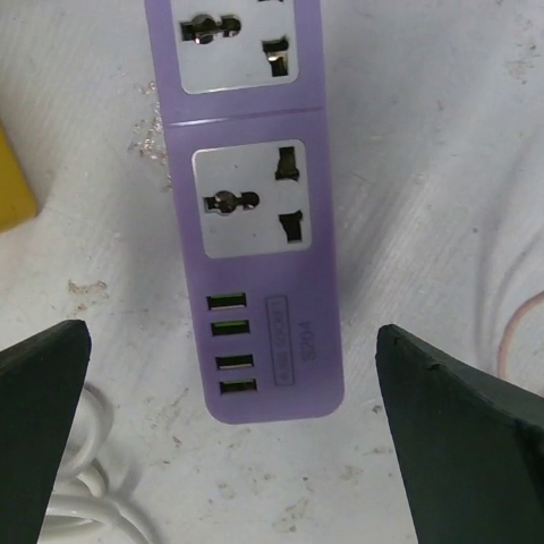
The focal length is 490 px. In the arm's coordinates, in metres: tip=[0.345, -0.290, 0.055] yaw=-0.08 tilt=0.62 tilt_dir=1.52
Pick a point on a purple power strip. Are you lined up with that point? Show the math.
Purple power strip: pixel (272, 363)
Spot straight below the gripper: (233, 320)
Error right in the picture ≈ 0.013 m
Error up in the picture ≈ -0.015 m
Picture right, in the arm's axes = (cos(yaw), sin(yaw)) = (cos(-0.08), sin(-0.08)) = (0.997, -0.080)
Picture up, in the arm's axes = (-sin(yaw), cos(yaw)) = (0.080, 0.997)
Move = error right × picture right + error up × picture up = 0.013 × (0.997, -0.080) + (-0.015) × (0.080, 0.997) = (0.012, -0.016) m
New position = tip + move = (0.345, -0.290) + (0.012, -0.016) = (0.357, -0.306) m
Distance to move = √(0.012² + (-0.016)²) = 0.02000 m
Lined up (within 0.02 m)? 0.02000 ≥ 0.02, so no
